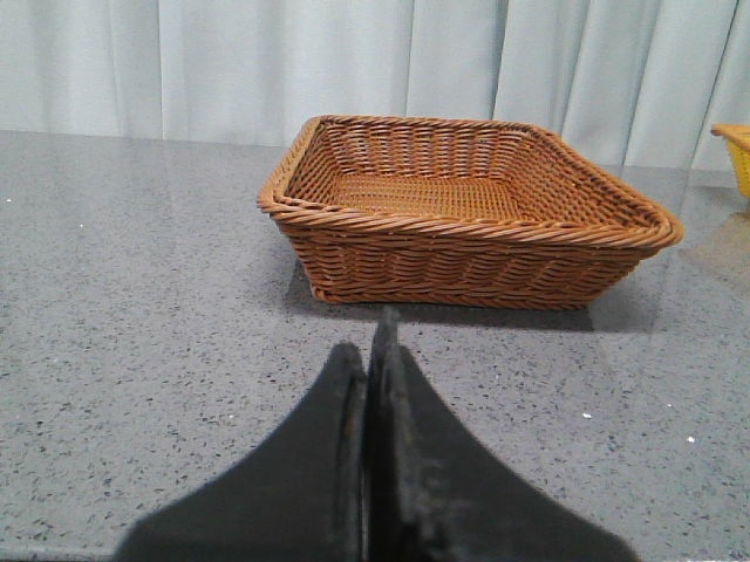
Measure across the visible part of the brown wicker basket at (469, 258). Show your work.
Physical span ≈ 23.6 cm
Edges: (260, 207), (675, 218)
Apparent span = √((675 - 260)² + (218 - 207)²) = 415 px
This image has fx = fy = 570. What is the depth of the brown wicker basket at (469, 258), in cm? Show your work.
Distance from the camera = focal length × physical span / apparent span = 570 × 23.6 / 415 = 32.4 cm
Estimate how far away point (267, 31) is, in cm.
71.6
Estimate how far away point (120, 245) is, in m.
0.423
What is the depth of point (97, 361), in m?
0.284
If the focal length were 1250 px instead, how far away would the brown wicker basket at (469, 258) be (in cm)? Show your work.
Distance from the camera = focal length × physical span / apparent span = 1250 × 23.6 / 415 = 71.1 cm
